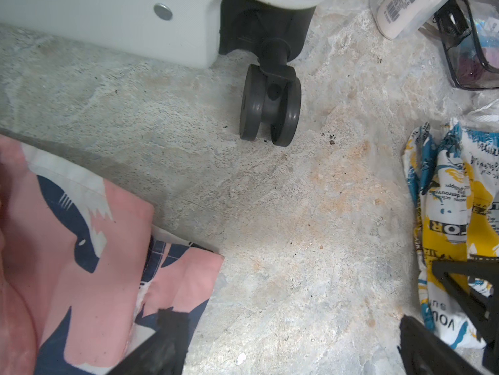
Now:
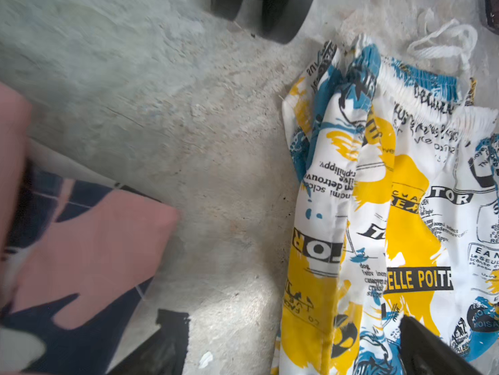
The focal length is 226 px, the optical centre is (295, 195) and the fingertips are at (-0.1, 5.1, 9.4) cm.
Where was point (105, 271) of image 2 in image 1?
[185, 294]
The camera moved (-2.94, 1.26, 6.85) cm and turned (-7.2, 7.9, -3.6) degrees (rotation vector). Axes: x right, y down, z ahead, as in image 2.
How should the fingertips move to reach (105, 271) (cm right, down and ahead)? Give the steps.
Match in image 1: (185, 294)
Lens distortion: small
With the camera's turn undone = (185, 294) rotated by (7.2, -7.9, 3.6) degrees = (144, 260)
Parallax in x = 144 - 105 = 39 px
Pixels from centre = 144 - 295 = -151 px
Depth = (focal length × move right - pixels from centre × move ahead) / parallax = (226 × (-2.94) - (-151) × 6.85) / 39 = (-664.44 - (-1034.35)) / 39 = 369.91 / 39 = 9.5 cm
Right of the camera ≈ -8.0 cm
Down from the camera ≈ 2.9 cm
Offset = (right, down, depth) - fingertips = (-8.0, 2.9, 9.5) - (-0.1, 5.1, 9.4) = (-7.9, -2.2, 0.1) cm
Between the fingers? no
